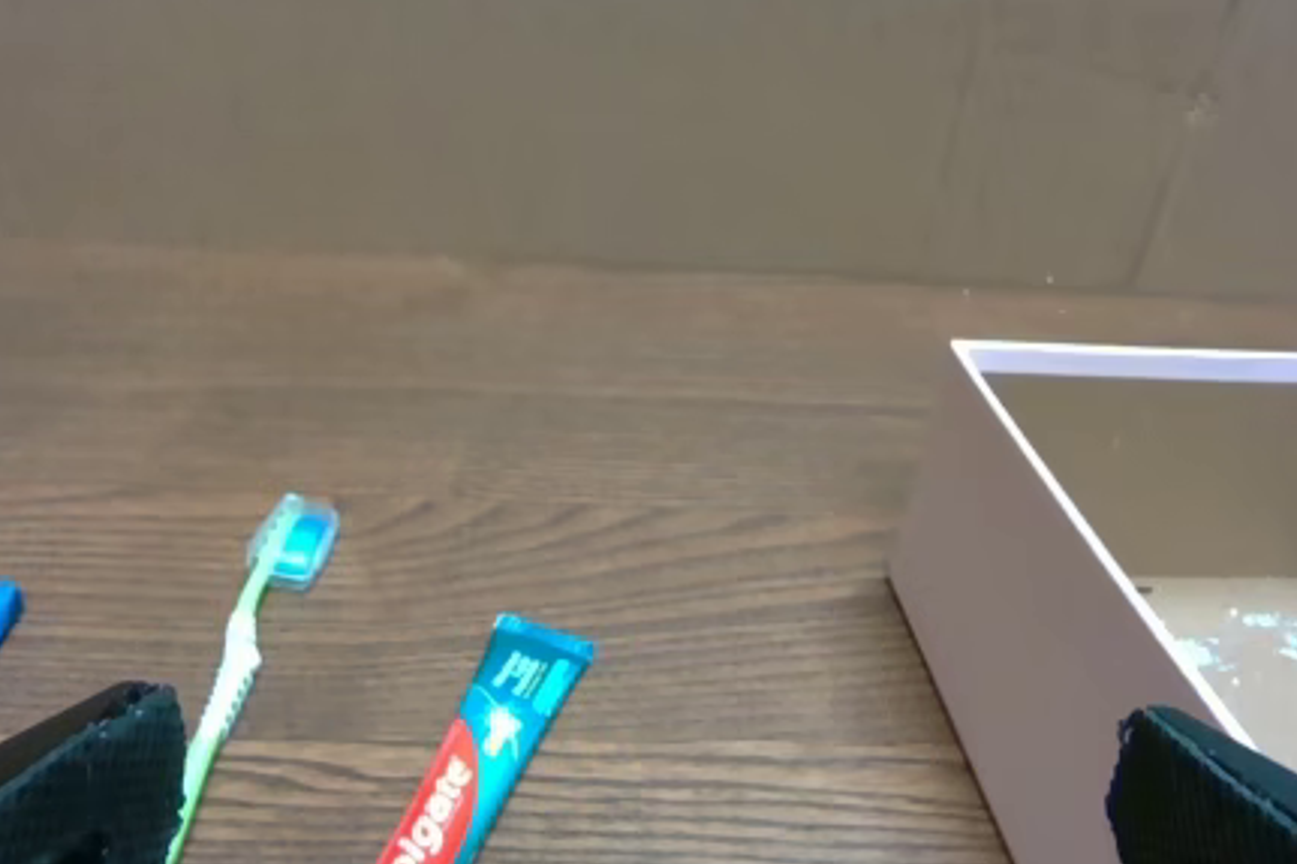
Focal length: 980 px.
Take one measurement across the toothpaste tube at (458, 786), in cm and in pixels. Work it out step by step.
Actual span ≈ 2.2 cm
Edge pixels: (429, 771), (501, 809)
Span in the image = √((501 − 429)² + (809 − 771)²) = 81 px
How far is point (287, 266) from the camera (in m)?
0.58
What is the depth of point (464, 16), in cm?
53.6
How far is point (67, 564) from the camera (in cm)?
34.8
